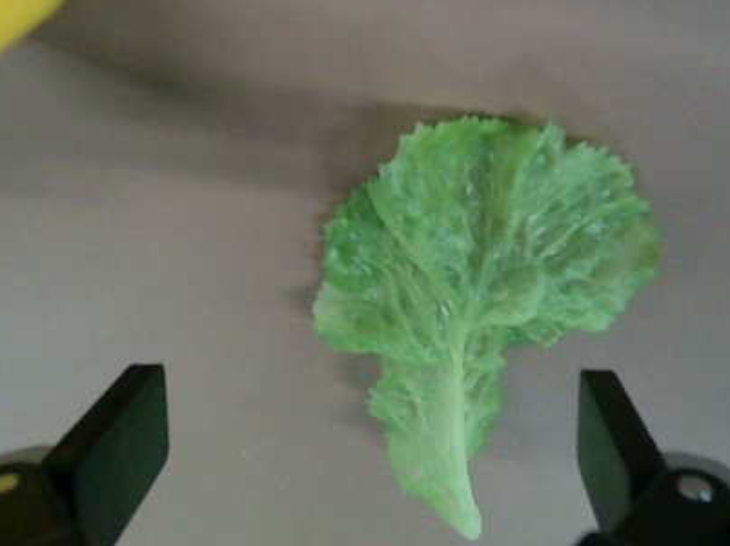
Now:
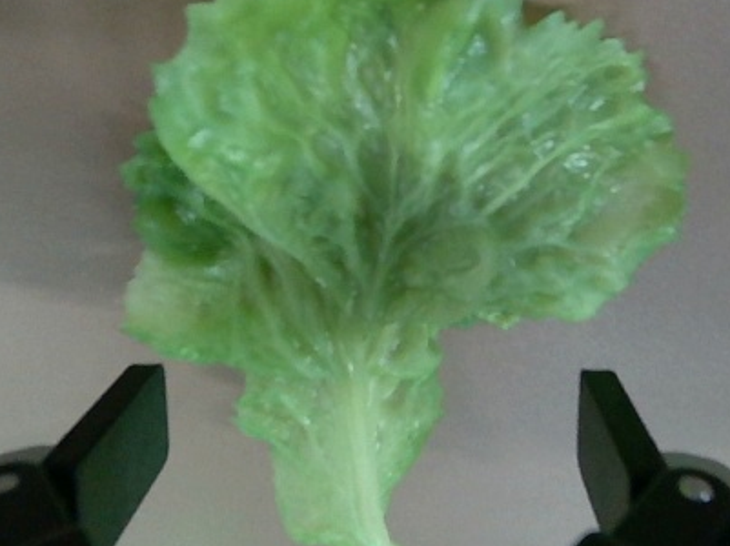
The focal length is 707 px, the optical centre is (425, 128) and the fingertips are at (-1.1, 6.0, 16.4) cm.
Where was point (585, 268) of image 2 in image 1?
[600, 294]
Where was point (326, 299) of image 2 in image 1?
[445, 308]
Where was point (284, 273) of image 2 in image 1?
[417, 294]
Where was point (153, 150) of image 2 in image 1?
[347, 215]
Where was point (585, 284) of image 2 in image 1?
[600, 306]
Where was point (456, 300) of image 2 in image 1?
[522, 309]
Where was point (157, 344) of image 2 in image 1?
[332, 340]
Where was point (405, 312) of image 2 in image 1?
[491, 318]
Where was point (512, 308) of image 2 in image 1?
[554, 322]
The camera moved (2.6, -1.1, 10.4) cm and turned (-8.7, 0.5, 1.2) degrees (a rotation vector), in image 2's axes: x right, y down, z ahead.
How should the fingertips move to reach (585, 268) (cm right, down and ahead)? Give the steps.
Same point in image 1: (600, 294)
Lens distortion: small
With the camera's turn undone = (600, 294) rotated by (8.7, -0.5, -1.2) degrees = (592, 180)
Parallax in y = 180 - 268 = -88 px
Pixels from centre = 180 - 128 = 52 px
Depth = (focal length * move down - pixels from centre * move ahead) / parallax = (707 * (-1.1) - 52 * 10.4) / (-88) = (-777.7 - 540.8) / (-88) = -1318.5 / (-88) = 15.0 cm
Right of the camera = (x - centre x) * depth / focal length = (585 - 425) * 15.0 / 707 = 3.4 cm
Down from the camera = (y - centre y) * depth / focal length = (268 - 128) * 15.0 / 707 = 3.0 cm
From the fingertips = (right, down, depth) - fingertips = (3.4, 3.0, 15.0) - (-1.1, 6.0, 16.4) = (4.5, -3.0, -1.4) cm
Would the fingertips close on that exact spot? no
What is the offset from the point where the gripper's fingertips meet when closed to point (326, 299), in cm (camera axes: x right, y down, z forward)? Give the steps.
Same point in image 1: (445, 308)
Lens distortion: small
With the camera's turn undone = (445, 308) rotated by (8.7, -0.5, -1.2) degrees = (441, 197)
Parallax in x = 441 - 326 = 115 px
Pixels from centre = 441 - 425 = 16 px
Depth = (focal length * move right - pixels from centre * move ahead) / parallax = (707 * 2.6 - 16 * 10.4) / 115 = (1838.2 - 166.4) / 115 = 1671.8 / 115 = 14.5 cm
Right of the camera = (x - centre x) * depth / focal length = (326 - 425) * 14.5 / 707 = -2.0 cm
Down from the camera = (y - centre y) * depth / focal length = (299 - 128) * 14.5 / 707 = 3.5 cm
From the fingertips = (right, down, depth) - fingertips = (-2.0, 3.5, 14.5) - (-1.1, 6.0, 16.4) = (-0.9, -2.5, -1.9) cm
Would the fingertips close on that exact spot? no
